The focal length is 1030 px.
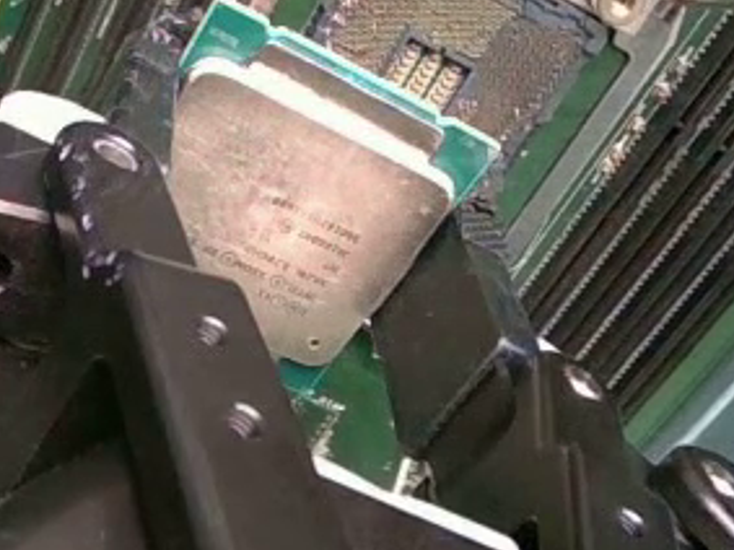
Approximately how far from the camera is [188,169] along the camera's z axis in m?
0.145

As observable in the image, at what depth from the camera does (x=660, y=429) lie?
0.246 m

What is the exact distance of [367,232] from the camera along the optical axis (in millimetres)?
151

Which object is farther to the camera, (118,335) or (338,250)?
(338,250)

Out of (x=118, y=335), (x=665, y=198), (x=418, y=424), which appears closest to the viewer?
(x=118, y=335)

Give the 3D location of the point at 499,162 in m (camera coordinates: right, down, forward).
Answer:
(0.026, -0.023, 0.214)

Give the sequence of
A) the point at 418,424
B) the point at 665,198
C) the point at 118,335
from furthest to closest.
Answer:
1. the point at 665,198
2. the point at 418,424
3. the point at 118,335

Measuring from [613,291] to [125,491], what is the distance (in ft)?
0.552

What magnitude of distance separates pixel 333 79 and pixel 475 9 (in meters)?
0.063

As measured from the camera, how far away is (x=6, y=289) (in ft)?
0.345

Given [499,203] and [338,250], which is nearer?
[338,250]

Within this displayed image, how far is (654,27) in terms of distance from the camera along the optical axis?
0.664ft

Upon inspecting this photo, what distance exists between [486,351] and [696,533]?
0.031 m

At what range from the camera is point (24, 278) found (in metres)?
0.105

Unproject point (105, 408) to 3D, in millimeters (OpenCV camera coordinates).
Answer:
(-23, 12, 90)

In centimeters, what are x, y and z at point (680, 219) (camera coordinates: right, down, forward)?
(6.3, -1.2, 22.0)

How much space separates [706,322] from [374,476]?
8.4 cm

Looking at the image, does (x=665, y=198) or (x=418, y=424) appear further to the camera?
(x=665, y=198)

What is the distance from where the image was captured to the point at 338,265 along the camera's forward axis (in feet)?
0.502

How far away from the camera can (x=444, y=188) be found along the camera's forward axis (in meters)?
0.149

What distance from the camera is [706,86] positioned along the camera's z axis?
20.8cm

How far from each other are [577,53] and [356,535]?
0.459 ft

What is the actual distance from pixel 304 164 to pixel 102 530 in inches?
3.19
